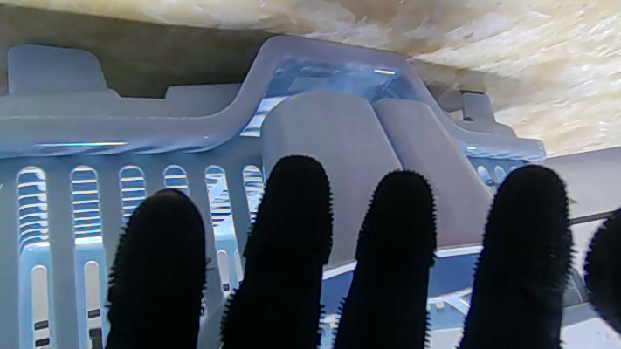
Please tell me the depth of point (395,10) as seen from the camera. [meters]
0.277 meters.
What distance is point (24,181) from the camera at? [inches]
8.8 inches.
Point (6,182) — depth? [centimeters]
22.1 centimeters.
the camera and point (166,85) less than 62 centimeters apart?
Yes.
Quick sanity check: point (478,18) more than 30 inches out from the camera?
No.
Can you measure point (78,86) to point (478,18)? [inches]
9.1 inches.
